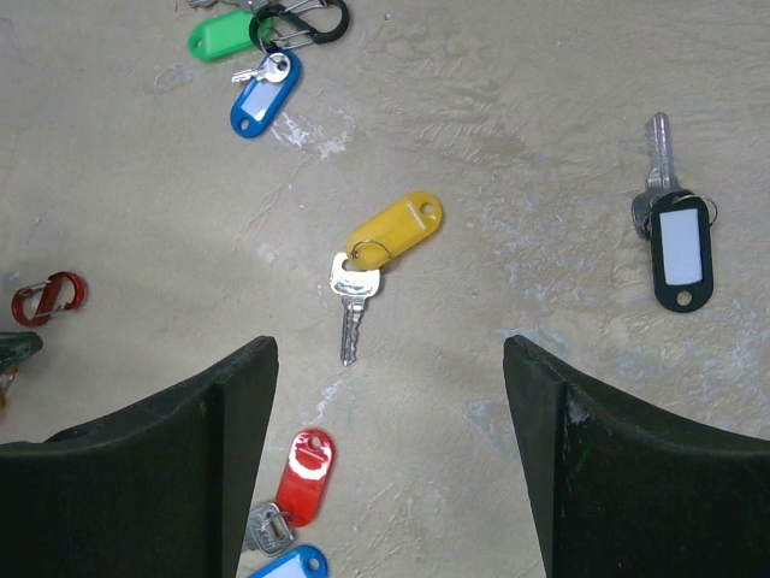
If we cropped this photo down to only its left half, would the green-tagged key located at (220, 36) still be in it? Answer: yes
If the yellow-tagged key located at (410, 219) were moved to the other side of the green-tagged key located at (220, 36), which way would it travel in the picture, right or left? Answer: left
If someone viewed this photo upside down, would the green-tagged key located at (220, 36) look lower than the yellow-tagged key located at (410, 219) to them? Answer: yes
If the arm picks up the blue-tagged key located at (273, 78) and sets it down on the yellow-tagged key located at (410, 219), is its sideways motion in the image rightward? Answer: yes
